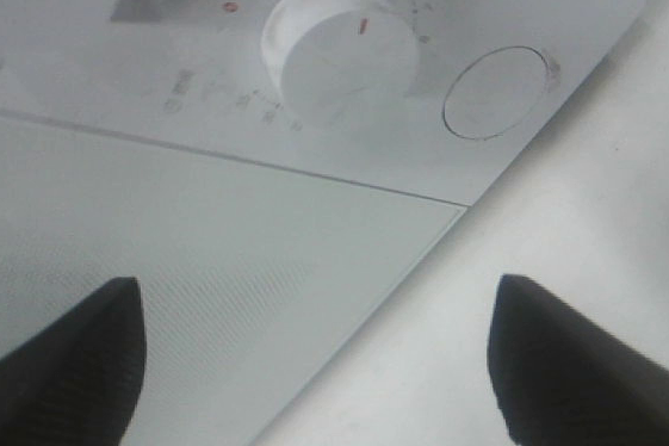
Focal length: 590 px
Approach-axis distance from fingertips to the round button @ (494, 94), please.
7.9 cm
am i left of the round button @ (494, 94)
yes
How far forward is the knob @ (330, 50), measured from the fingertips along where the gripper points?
3.7 cm
